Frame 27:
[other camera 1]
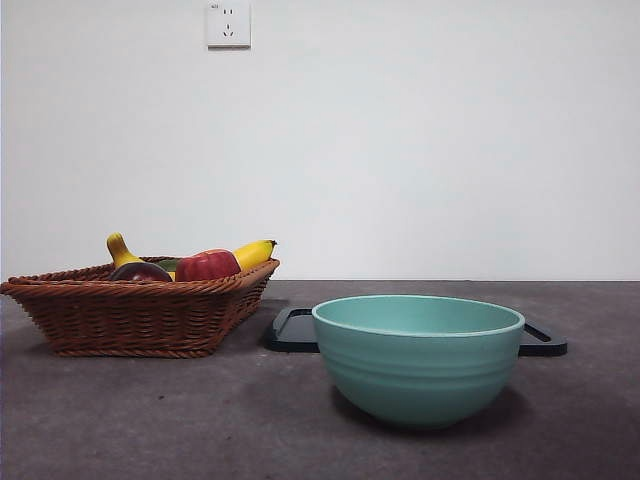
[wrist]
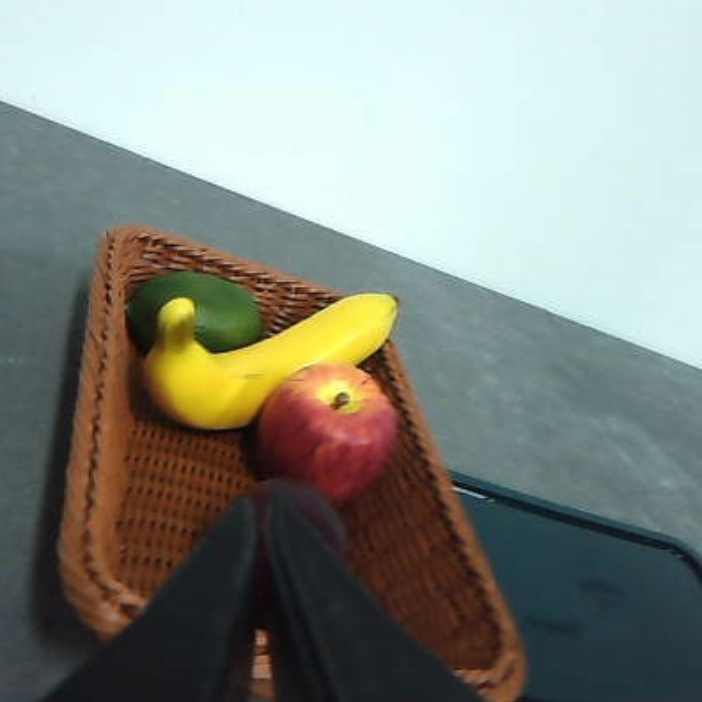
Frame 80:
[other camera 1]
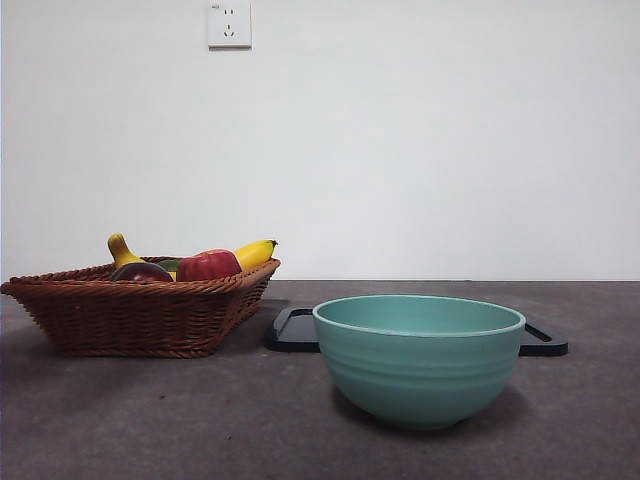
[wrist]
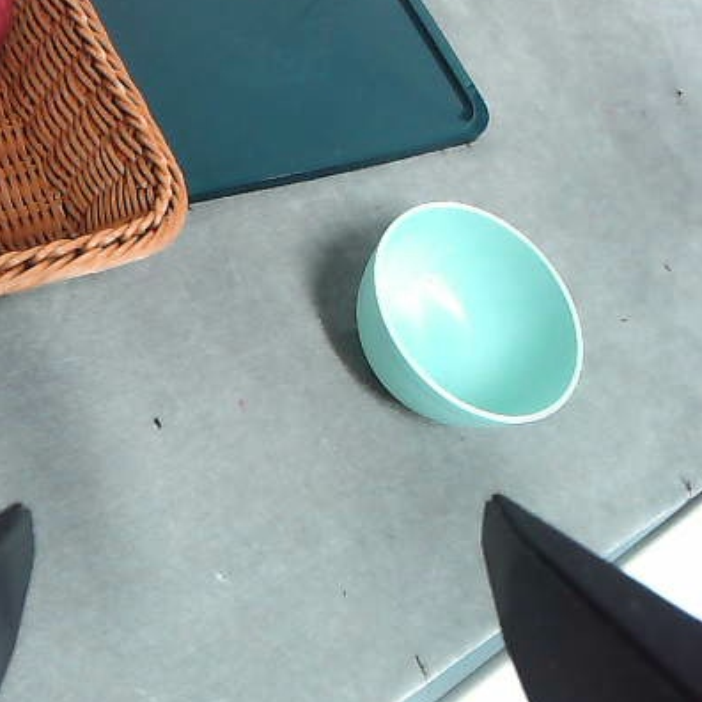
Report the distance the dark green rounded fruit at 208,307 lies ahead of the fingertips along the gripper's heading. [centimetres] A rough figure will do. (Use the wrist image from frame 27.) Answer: 33
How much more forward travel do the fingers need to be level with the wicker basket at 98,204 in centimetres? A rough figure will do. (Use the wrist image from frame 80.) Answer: 26
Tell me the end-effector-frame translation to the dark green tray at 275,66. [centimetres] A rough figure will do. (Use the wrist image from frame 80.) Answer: 1 to the right, 5 up, 41 forward
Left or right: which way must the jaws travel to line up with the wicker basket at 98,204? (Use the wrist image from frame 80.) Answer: left
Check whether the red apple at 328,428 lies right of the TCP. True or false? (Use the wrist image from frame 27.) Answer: True
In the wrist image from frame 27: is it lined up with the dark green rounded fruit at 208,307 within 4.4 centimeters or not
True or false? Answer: False
